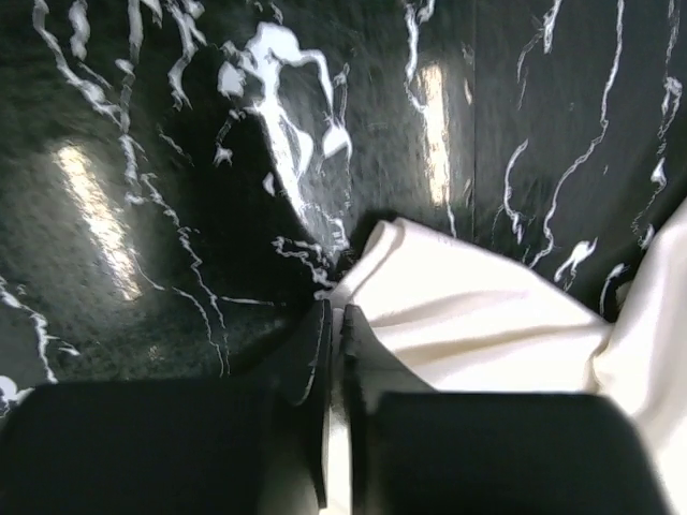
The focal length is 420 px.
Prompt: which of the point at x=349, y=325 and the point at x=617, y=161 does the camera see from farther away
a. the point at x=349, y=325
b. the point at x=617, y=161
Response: b

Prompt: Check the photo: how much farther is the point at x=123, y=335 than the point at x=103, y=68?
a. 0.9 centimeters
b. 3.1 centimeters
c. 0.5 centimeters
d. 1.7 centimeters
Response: b

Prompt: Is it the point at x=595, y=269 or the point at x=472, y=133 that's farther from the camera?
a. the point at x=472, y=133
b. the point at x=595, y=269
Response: b

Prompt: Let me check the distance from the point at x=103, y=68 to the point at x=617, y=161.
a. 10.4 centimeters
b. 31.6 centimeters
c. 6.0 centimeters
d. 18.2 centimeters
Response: d

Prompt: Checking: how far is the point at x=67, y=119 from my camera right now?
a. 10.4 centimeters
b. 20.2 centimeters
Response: a

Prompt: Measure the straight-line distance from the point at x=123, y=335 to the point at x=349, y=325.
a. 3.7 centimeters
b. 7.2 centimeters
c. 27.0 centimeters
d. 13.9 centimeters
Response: b

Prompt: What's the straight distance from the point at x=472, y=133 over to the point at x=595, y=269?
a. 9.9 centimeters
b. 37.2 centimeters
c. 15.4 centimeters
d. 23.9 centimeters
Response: a

